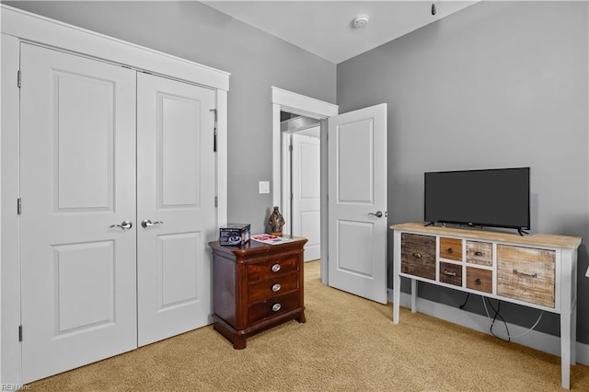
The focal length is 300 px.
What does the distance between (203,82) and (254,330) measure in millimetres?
2049

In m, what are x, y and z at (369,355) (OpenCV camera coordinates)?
(0.53, 1.13, 2.14)

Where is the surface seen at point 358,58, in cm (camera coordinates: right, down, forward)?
(75, -161, 353)

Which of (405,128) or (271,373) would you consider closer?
(271,373)

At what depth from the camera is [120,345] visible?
2154mm

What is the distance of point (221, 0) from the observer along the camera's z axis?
2541mm

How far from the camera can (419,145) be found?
2.99m

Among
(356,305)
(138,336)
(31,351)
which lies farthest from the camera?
(356,305)

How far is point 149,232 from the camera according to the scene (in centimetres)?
230

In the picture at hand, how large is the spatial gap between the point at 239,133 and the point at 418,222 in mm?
1935

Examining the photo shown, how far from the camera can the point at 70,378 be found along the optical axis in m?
1.88

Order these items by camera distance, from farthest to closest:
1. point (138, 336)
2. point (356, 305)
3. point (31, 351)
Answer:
point (356, 305) > point (138, 336) > point (31, 351)

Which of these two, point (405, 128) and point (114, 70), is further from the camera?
point (405, 128)

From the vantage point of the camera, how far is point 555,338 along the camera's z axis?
217cm

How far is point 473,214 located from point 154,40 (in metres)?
2.82

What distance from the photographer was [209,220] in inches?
103

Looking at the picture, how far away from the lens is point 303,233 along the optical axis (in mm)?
4859

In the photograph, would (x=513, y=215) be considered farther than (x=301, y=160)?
No

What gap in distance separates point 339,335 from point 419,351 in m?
0.60

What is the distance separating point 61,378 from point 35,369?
6.2 inches

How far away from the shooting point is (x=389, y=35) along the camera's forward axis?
311 cm

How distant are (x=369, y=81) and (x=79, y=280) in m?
3.26

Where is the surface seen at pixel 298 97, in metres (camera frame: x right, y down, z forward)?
(0.05, -1.08, 3.28)
